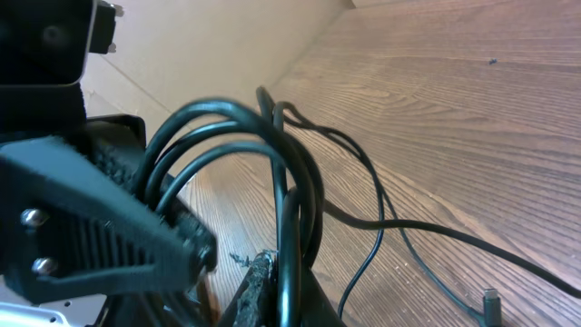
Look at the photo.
Query: Report the depth value at pixel [105, 242]. (Unit: inches)
Result: 4.2 inches.
Query: Give me the range from the camera to pixel [129, 18]. (Unit: inches)
Result: 29.4 inches.
Query: How do pixel [426, 181] and pixel [233, 180] compare, which is closer to the camera?
Result: Pixel [426, 181].
Query: Out of pixel [35, 166] and pixel [369, 286], which one is the farther away?
Result: Pixel [369, 286].
Query: Depth of pixel [478, 149] from the viewer (inches)?
Result: 13.8 inches.
Query: Distance from pixel [35, 166] to pixel [426, 181] (inches)?
Result: 15.0 inches.
